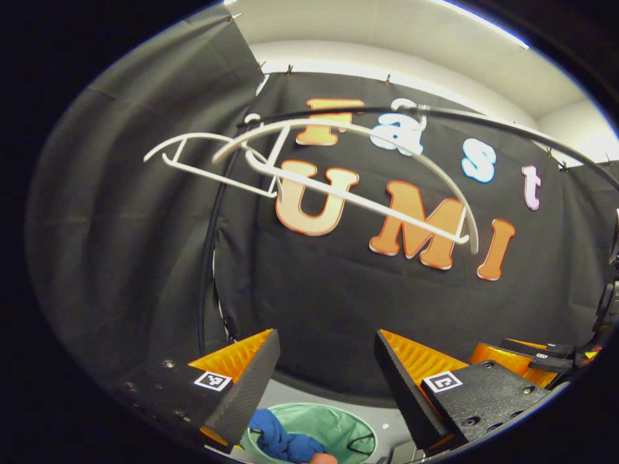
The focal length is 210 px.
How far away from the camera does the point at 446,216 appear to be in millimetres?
580

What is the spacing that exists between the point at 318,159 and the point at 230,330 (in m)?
0.987

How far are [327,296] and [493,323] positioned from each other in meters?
0.798

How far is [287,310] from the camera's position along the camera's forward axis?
2.551ft

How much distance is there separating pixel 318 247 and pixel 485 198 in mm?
698

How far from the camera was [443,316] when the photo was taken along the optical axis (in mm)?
613

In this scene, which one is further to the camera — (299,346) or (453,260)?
(299,346)

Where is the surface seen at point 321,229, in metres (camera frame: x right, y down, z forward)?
(0.042, -0.009, 0.728)

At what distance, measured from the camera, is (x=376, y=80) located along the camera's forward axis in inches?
26.07

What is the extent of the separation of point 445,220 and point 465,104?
0.695 m

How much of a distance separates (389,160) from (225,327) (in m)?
1.128

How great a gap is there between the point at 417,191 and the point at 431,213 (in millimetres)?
100

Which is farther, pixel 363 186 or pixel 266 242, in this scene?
pixel 266 242

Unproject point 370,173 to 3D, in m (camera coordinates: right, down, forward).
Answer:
(0.205, -0.229, 0.659)

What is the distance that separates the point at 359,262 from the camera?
0.685 m

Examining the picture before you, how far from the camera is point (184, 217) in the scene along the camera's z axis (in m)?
0.712

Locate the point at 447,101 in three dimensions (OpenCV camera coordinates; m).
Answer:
(0.603, -0.690, 0.592)

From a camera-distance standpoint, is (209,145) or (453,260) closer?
(453,260)

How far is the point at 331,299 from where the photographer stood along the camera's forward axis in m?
0.720

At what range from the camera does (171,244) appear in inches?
26.17

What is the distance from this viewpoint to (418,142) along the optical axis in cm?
62.8
